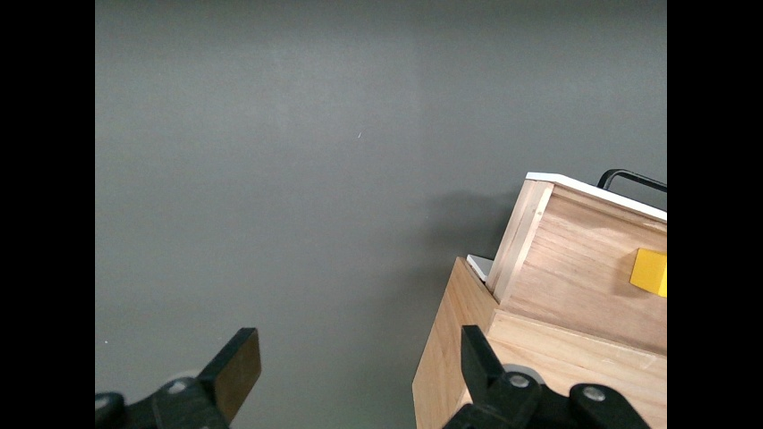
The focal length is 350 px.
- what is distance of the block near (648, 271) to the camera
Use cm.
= 44.0
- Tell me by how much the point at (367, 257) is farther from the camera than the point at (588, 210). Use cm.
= 13.8
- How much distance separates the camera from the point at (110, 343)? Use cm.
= 61.9
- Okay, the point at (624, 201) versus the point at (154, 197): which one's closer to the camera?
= point at (624, 201)
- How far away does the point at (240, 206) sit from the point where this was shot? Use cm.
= 56.8
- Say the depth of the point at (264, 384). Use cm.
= 63.5
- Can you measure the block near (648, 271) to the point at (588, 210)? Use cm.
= 10.8
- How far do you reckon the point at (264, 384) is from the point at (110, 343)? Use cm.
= 28.4
